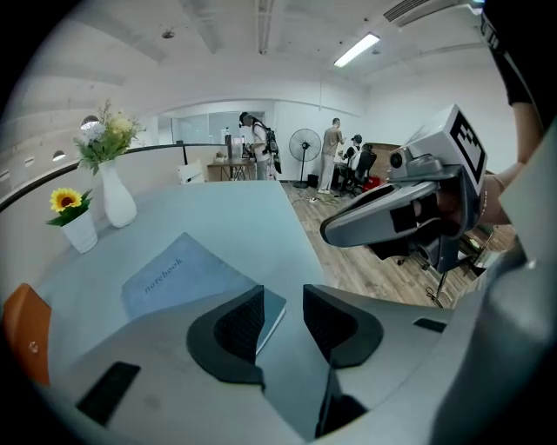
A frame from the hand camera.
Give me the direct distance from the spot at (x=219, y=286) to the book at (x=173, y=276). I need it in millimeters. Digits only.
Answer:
76
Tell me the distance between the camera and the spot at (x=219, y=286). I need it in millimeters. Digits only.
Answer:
150
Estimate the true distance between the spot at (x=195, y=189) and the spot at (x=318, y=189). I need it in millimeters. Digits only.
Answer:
2858
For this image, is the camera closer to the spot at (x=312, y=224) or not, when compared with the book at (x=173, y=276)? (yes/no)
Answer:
no
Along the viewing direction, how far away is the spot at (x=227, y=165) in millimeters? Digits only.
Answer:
1648
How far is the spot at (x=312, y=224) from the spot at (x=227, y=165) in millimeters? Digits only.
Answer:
1422
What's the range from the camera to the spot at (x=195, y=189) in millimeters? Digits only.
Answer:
545
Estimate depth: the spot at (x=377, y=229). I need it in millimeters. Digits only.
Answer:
90
